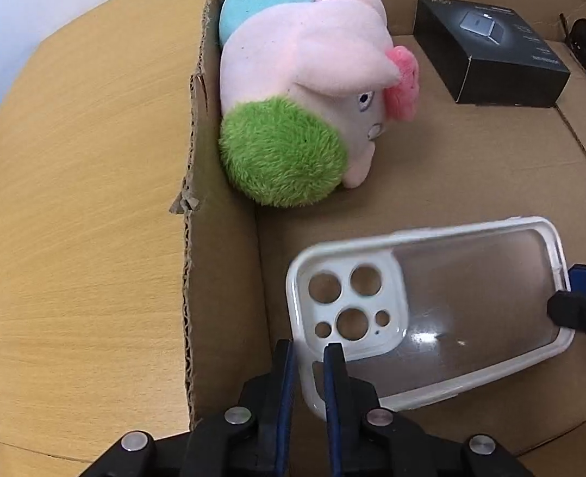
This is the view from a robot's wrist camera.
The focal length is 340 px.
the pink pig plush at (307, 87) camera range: 123 mm
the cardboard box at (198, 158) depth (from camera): 124 mm
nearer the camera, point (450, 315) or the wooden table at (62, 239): point (450, 315)
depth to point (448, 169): 189 mm
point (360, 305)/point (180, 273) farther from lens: point (180, 273)
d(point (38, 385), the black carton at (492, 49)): 409 mm
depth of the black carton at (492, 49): 174 mm
